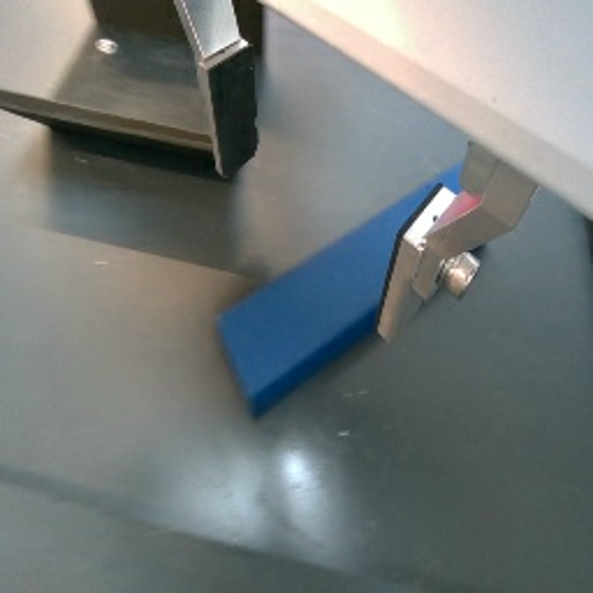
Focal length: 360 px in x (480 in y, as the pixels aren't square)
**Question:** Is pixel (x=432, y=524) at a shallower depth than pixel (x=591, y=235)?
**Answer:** yep

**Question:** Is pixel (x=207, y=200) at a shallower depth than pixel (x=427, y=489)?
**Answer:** nope

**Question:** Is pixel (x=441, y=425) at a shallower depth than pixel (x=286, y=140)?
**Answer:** yep

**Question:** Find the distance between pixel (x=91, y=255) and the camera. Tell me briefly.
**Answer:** Estimated at 18.4 cm.

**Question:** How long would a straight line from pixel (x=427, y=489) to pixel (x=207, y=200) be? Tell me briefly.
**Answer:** Just about 15.4 cm.

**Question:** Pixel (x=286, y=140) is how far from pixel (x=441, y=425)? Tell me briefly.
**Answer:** Roughly 14.9 cm.

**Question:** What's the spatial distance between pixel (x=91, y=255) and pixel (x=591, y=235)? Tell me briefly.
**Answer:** It comes to 27.8 cm.

